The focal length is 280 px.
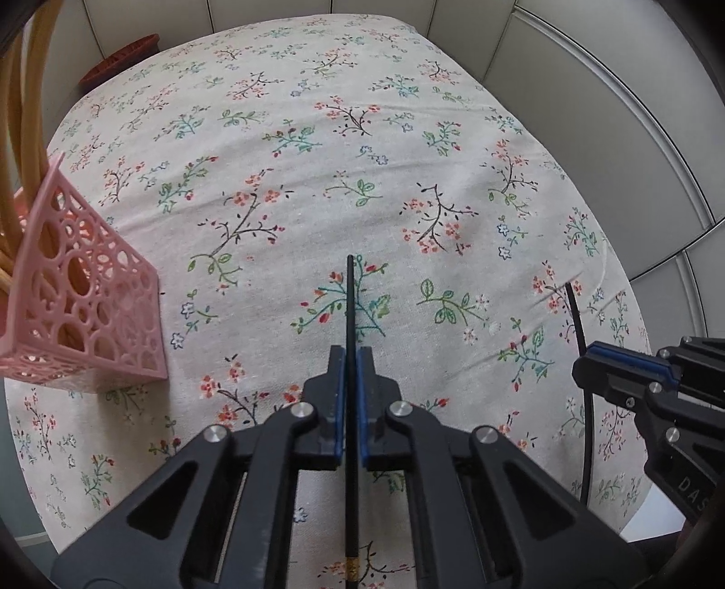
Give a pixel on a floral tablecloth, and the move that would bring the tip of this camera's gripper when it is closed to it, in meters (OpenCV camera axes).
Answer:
(316, 150), offset (-0.023, -0.128, 0.045)

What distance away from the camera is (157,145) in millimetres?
173

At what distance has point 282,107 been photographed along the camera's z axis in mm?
192

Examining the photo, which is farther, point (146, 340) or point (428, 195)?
point (428, 195)

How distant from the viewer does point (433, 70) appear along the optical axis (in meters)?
0.233

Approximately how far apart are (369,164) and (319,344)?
12.0cm

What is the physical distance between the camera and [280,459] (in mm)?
58

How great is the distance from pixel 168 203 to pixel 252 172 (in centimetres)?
6.3

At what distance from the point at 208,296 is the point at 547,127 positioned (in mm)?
828

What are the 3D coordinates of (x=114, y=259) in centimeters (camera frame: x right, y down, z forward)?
(-10.9, -1.2, 9.5)

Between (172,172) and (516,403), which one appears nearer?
(516,403)

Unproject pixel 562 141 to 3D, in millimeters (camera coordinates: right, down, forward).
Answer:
(543, -369, 487)

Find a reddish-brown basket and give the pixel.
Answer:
[120, 61]

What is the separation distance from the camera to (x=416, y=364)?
0.129 metres

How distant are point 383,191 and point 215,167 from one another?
0.117m

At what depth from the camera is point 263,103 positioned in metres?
0.193

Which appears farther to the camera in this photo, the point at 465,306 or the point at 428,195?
the point at 428,195

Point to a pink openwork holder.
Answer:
(86, 308)

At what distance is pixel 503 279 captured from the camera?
0.149 m

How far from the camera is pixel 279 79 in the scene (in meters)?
0.208
